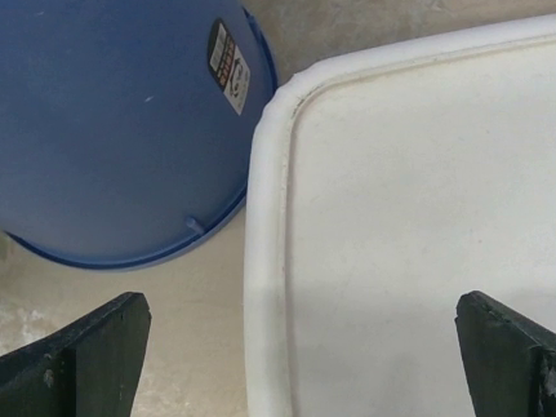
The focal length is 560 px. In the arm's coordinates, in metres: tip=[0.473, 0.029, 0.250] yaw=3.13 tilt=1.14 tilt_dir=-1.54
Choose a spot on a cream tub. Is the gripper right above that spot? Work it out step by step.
Cream tub: pixel (550, 223)
Going straight down, the gripper lands at: (315, 319)
Error right in the image ~ 0.080 m
Error up in the image ~ 0.031 m
Image right, in the arm's axes = (cos(yaw), sin(yaw)) = (cos(3.13), sin(3.13)) = (-1.000, 0.012)
Image up, in the arm's axes = (-sin(yaw), cos(yaw)) = (-0.012, -1.000)
Move = error right * image right + error up * image up = 0.080 * (-1.000, 0.012) + 0.031 * (-0.012, -1.000) = (-0.080, -0.030) m
Goal = tip + move = (0.473, 0.029) + (-0.080, -0.030) = (0.393, -0.001) m
Distance to move = sqrt((-0.080)**2 + (-0.030)**2) = 0.085 m
Lined up (within 0.02 m)? 0.085 >= 0.02, so no
